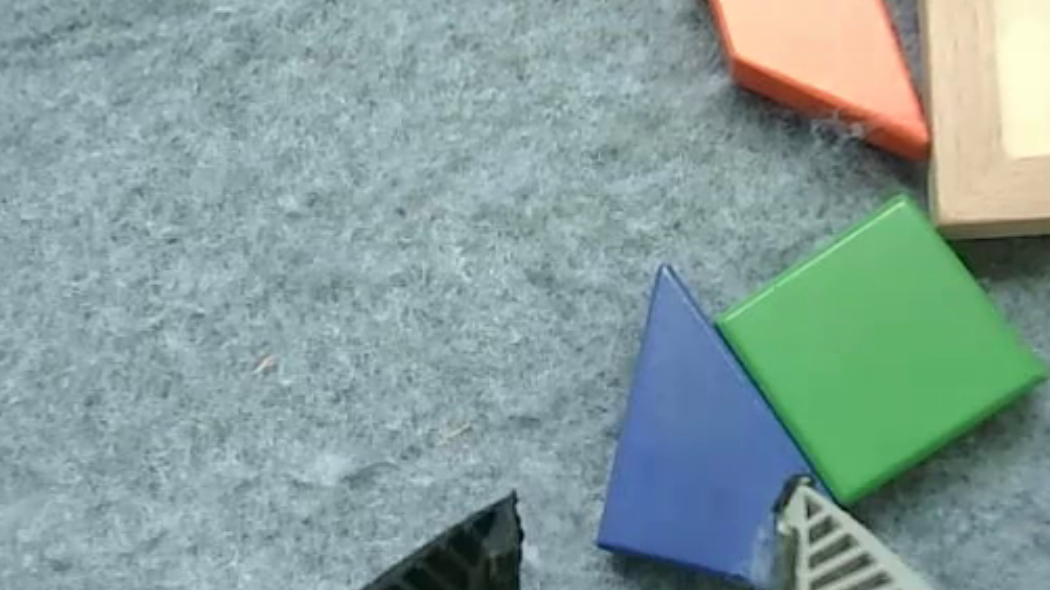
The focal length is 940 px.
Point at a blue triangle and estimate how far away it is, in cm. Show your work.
Location: (705, 459)
Edges: (628, 406), (793, 444)
Size in pixels = √((793 - 628)² + (444 - 406)²) = 169 px
True size ≈ 2.6 cm
Depth = focal length · true size / size in pixels = 940 · 2.6 / 169 = 14.5 cm
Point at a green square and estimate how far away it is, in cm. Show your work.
Location: (877, 350)
Edges: (778, 417), (976, 284)
Size in pixels = √((976 - 778)² + (417 - 284)²) = 239 px
True size ≈ 3.5 cm
Depth = focal length · true size / size in pixels = 940 · 3.5 / 239 = 13.8 cm
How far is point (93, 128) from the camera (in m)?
0.195
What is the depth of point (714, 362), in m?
0.146
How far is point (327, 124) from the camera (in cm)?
18.1
